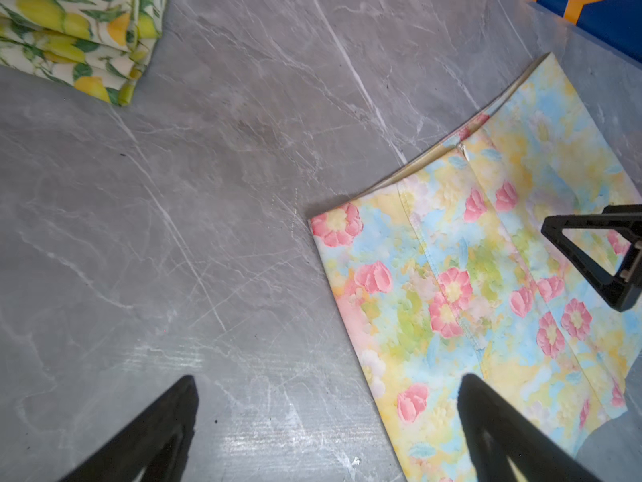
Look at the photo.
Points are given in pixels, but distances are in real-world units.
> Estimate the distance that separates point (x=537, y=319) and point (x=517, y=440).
308 millimeters
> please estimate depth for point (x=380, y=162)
261 millimeters
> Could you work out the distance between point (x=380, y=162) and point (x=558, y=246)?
171 millimeters
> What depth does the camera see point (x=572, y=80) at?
347 millimeters
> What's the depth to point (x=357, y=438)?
237 millimeters
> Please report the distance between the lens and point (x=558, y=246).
226 millimeters
